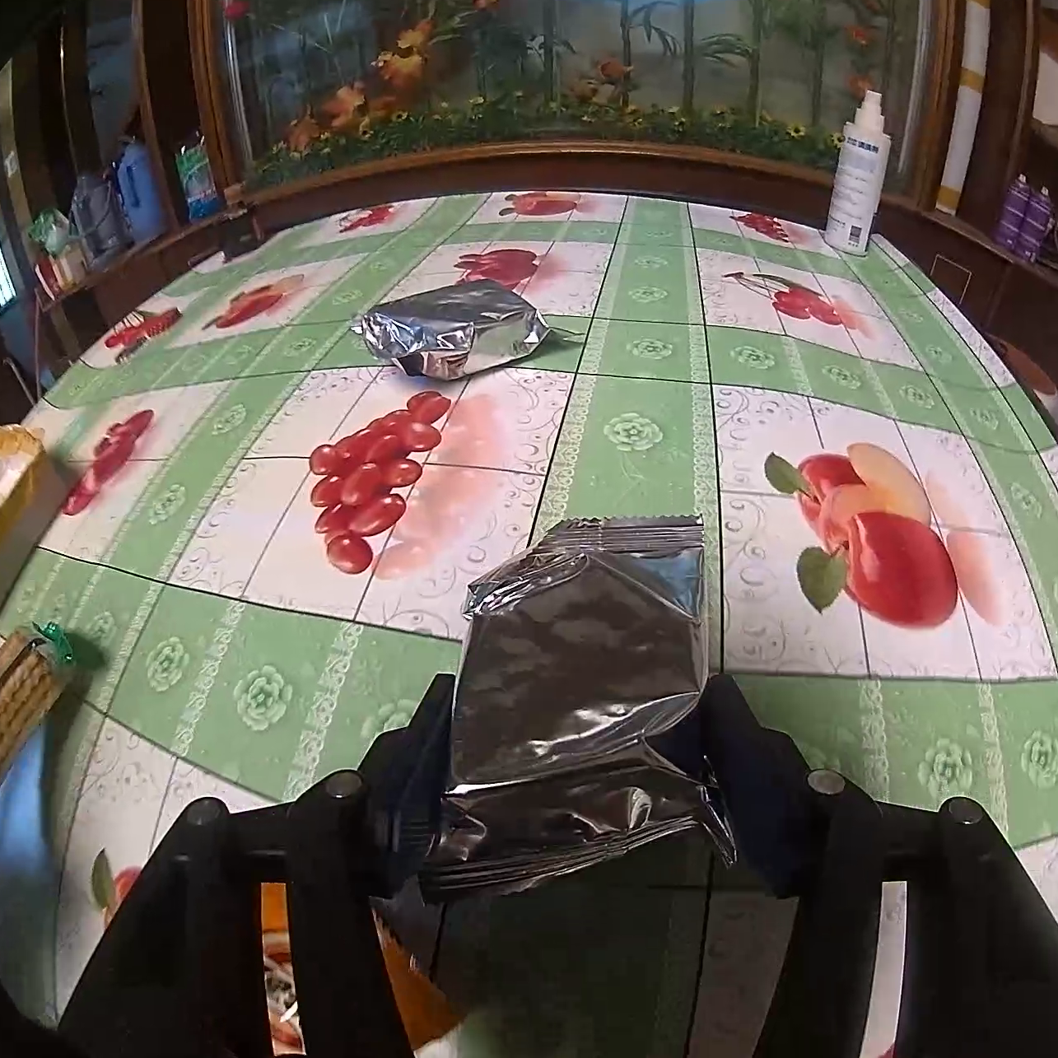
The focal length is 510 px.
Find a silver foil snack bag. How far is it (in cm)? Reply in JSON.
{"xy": [584, 688], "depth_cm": 9.7}
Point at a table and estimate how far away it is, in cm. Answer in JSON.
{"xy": [650, 433], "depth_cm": 19.1}
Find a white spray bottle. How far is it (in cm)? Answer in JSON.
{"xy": [856, 186], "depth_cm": 31.4}
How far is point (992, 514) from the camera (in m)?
0.170
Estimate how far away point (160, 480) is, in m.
0.184
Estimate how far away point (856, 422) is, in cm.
20.1
